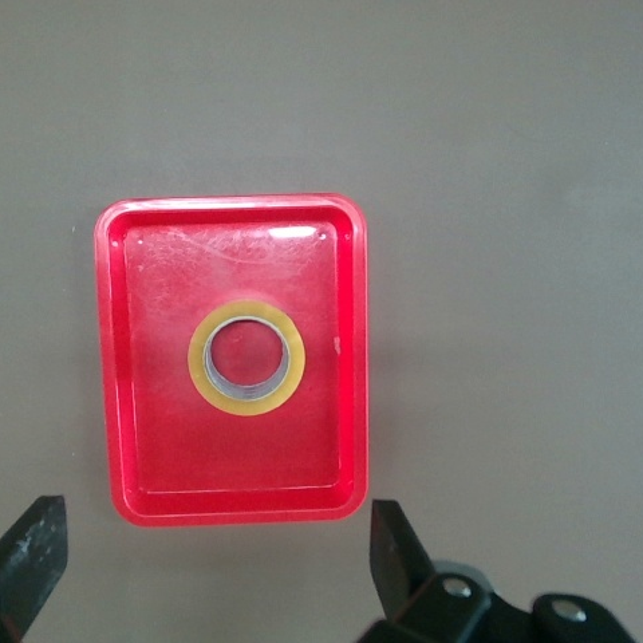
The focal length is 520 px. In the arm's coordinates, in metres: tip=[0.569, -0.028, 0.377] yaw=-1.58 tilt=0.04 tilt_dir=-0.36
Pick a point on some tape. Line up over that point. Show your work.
Tape: at (264, 395)
Spot straight below the gripper: (239, 350)
Error right in the picture ≈ 0.023 m
Error up in the picture ≈ -0.039 m
Picture right, in the arm's axes = (cos(yaw), sin(yaw)) = (cos(-1.58), sin(-1.58)) = (-0.009, -1.000)
Picture up, in the arm's axes = (-sin(yaw), cos(yaw)) = (1.000, -0.009)
Move = error right × picture right + error up × picture up = 0.023 × (-0.009, -1.000) + (-0.039) × (1.000, -0.009) = (-0.039, -0.023) m
Goal = tip + move = (0.569, -0.028) + (-0.039, -0.023) = (0.530, -0.051) m
Distance to move = √((-0.039)² + (-0.023)²) = 0.045 m
Lined up already (within 0.02 m)? 0.045 ≥ 0.02, so no
